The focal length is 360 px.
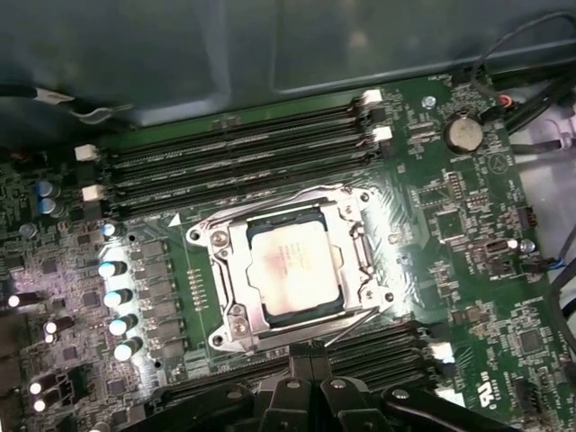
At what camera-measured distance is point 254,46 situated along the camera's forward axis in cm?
14.6

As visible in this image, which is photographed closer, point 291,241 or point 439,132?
point 291,241

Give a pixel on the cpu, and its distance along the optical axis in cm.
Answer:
[292,271], 18.4 cm

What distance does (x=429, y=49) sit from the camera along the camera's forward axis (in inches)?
7.21

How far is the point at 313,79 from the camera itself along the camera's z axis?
7.38 inches

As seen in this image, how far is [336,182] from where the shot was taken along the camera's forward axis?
19.8 cm

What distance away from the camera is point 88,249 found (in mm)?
183

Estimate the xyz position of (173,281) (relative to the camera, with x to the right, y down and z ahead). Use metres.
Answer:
(-0.059, 0.032, 0.185)

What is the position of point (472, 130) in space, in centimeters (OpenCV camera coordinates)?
(10.7, -5.1, 20.3)

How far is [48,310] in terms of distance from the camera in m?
0.178

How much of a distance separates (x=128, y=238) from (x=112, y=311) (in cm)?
3.8

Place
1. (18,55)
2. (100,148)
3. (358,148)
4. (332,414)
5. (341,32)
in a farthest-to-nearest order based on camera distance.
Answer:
(358,148), (100,148), (341,32), (18,55), (332,414)

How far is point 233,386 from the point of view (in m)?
0.106

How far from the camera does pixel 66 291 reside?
18.0 cm

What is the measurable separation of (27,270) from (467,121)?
25.0 centimetres

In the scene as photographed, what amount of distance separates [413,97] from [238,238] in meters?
0.130

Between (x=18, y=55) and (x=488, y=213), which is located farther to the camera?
(x=488, y=213)

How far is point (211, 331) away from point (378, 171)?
0.125 metres
